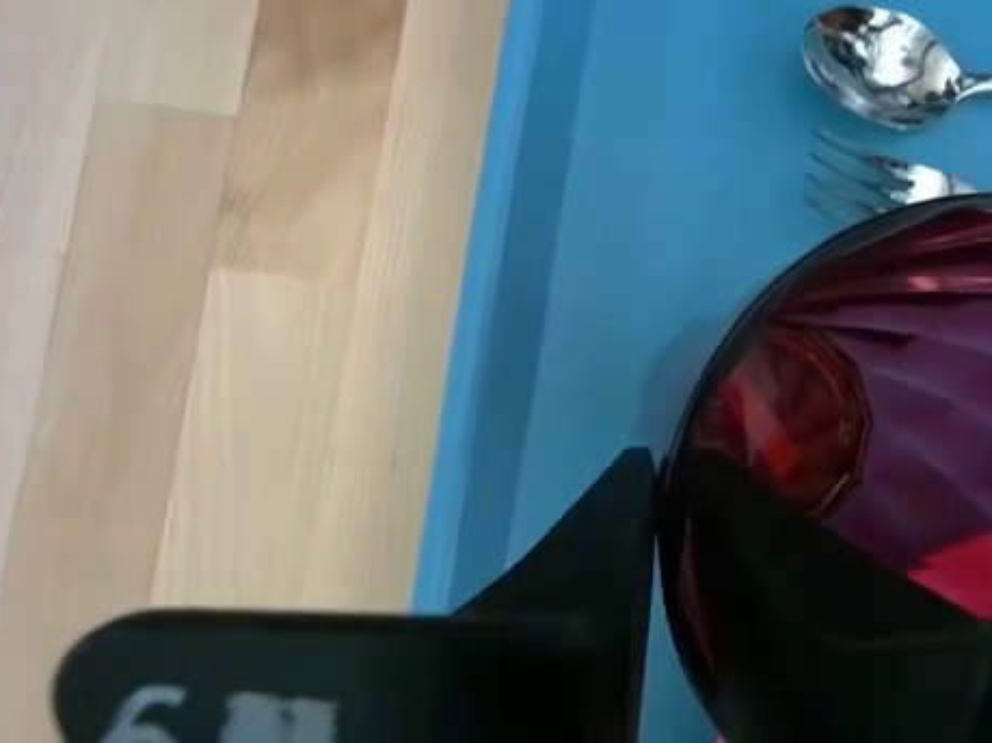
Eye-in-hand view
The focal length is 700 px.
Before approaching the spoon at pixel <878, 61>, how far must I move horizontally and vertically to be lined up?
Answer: 0.073 m to the right, then 0.069 m up
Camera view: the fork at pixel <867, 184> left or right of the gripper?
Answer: right
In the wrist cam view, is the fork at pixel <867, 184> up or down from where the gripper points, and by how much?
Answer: 0.033 m up
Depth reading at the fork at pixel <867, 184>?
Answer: 0.216 m
